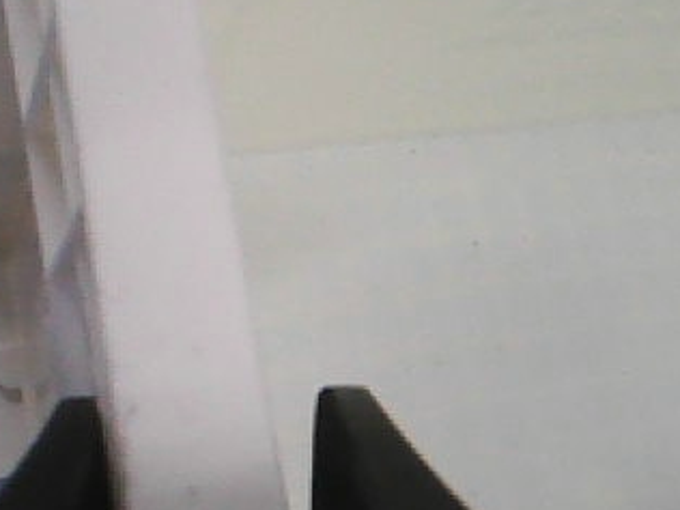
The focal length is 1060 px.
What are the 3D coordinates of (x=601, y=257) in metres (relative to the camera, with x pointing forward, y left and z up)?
(0.384, -0.090, 0.000)

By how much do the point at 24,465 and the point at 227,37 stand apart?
0.19 m

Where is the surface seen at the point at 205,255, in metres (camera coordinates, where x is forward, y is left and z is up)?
(0.105, 0.013, 0.000)

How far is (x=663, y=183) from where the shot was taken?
40.2cm

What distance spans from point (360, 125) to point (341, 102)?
24mm

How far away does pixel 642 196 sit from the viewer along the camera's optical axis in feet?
1.30

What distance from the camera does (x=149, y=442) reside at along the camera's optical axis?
3.90 inches

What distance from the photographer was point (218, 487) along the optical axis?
0.10 metres

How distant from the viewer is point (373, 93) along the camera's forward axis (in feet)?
1.07

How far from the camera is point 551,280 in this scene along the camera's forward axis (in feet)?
1.23

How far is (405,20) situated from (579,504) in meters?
0.17

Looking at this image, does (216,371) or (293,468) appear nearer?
(216,371)

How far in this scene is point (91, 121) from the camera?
10.5 centimetres

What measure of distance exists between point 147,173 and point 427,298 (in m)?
0.26

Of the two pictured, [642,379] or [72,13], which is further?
[642,379]

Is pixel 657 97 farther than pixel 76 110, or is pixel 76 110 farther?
pixel 657 97

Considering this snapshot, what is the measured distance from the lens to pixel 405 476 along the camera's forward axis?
3.88 inches

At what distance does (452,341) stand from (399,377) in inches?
0.92

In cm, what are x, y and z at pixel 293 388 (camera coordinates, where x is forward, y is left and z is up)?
(33.3, 1.5, -4.2)

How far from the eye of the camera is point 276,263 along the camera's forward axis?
1.120ft

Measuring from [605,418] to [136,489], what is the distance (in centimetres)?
29.3
